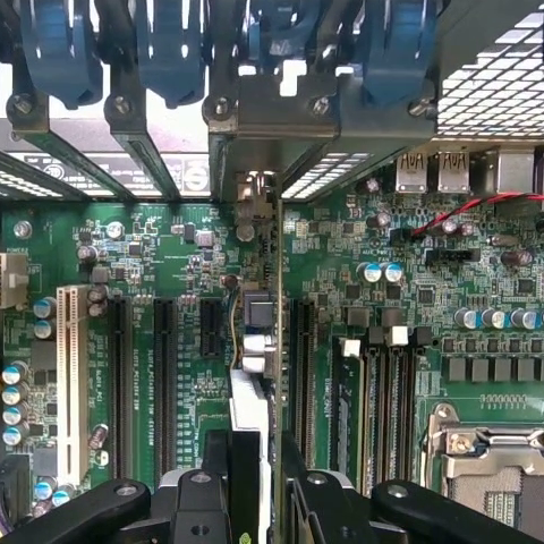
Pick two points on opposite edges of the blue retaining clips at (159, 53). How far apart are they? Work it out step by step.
Physical span ≈ 1.1 cm
Edge pixels: (138, 55), (200, 51)
Apparent span = √((200 - 138)² + (55 - 51)²) = 62 px
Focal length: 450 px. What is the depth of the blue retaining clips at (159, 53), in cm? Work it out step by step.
Distance from the camera = focal length · physical span / apparent span = 450 · 1.1 / 62 = 8.0 cm
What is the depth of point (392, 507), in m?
0.089
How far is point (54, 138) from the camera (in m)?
0.099
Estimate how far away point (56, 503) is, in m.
0.200
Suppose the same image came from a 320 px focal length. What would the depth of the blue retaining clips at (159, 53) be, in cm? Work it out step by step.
Distance from the camera = focal length · physical span / apparent span = 320 · 1.1 / 62 = 5.7 cm
